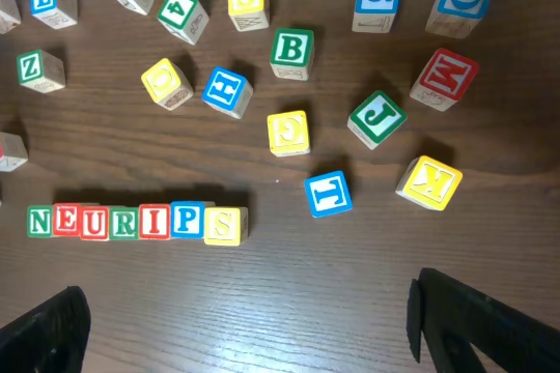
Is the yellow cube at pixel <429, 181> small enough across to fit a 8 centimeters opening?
Yes.
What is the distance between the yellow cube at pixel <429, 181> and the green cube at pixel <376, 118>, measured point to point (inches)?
They're about 2.3 inches apart.
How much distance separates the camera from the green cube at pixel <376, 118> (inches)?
Roughly 9.7 inches from the viewpoint.
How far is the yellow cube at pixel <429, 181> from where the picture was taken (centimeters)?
I'd estimate 23.5 centimeters.
